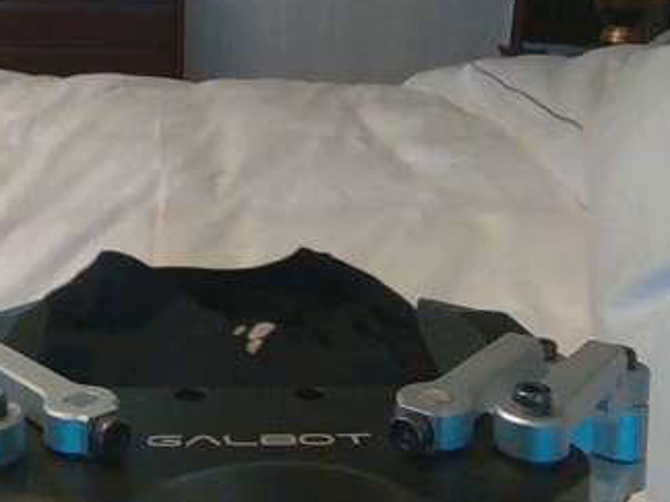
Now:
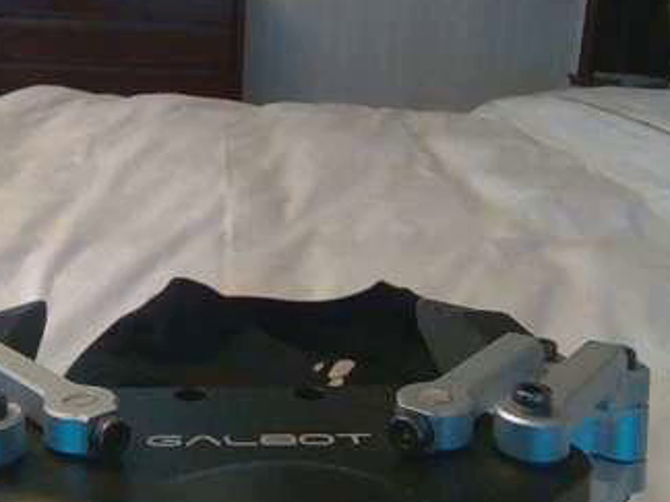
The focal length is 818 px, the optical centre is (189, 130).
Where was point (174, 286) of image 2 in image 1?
[103, 259]
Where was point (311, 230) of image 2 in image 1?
[243, 202]
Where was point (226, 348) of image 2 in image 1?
[154, 316]
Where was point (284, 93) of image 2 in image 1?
[222, 70]
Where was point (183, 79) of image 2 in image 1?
[124, 59]
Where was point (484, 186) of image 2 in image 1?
[412, 155]
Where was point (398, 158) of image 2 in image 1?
[330, 130]
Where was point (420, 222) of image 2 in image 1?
[349, 190]
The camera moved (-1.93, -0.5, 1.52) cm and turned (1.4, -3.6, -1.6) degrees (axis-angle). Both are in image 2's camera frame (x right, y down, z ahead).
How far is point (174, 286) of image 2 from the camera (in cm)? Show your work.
Same point in image 1: (103, 259)
Lens distortion: small
Without the rotation = (103, 259) rotated by (-1.4, 3.6, 1.6) degrees = (151, 277)
Disparity in x = 151 - 174 = -23 px
Pixels from centre = 151 - 189 = -38 px
Depth = (focal length * move right - pixels from centre * move ahead) / disparity = (818 * (-1.93) - (-38) * 1.52) / (-23) = (-1578.74 - (-57.76)) / (-23) = -1520.98 / (-23) = 66.1 cm
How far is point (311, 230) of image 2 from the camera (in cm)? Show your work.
Same point in image 1: (243, 202)
Lens distortion: small
Without the rotation = (243, 202) rotated by (-1.4, 3.6, 1.6) degrees = (293, 225)
Disparity in x = 293 - 311 = -18 px
Pixels from centre = 293 - 189 = 104 px
Depth = (focal length * move right - pixels from centre * move ahead) / disparity = (818 * (-1.93) - 104 * 1.52) / (-18) = (-1578.74 - 158.08) / (-18) = -1736.82 / (-18) = 96.5 cm
